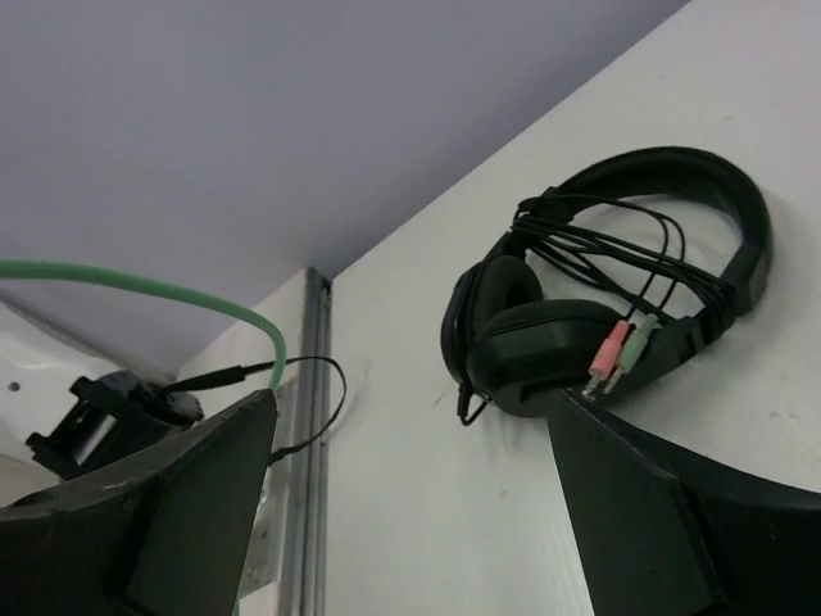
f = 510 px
Suppose a camera move to centre the ear cushion at (545, 311) is too large. Which side of centre will the ear cushion at (545, 311) end up on, right or left?
A. right
B. left
Answer: B
Which side of the gripper, right or left, faces away from the padded ear cup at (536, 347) in the camera image?
A. right
B. left
Answer: B
